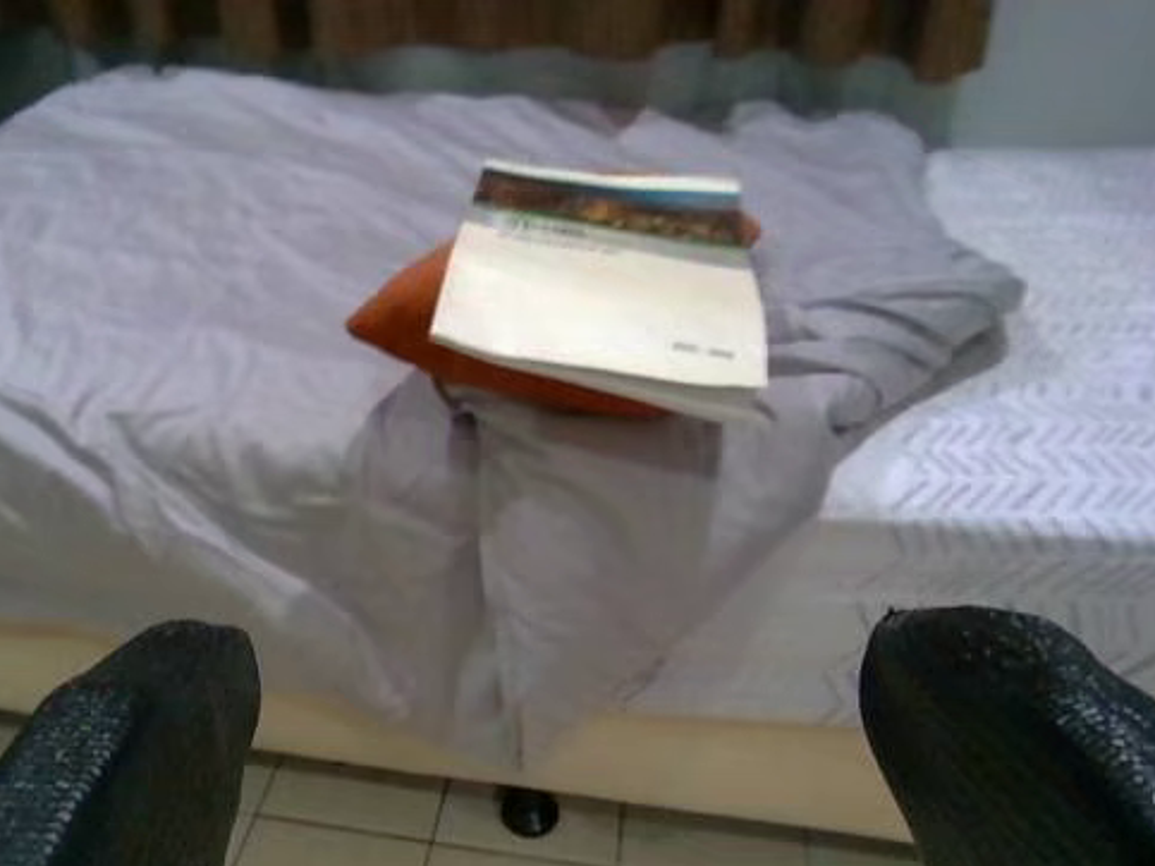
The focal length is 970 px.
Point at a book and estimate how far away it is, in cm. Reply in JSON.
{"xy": [608, 285], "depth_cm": 60.0}
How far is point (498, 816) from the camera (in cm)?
97.4
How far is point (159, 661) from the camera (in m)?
0.083
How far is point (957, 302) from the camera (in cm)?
75.3
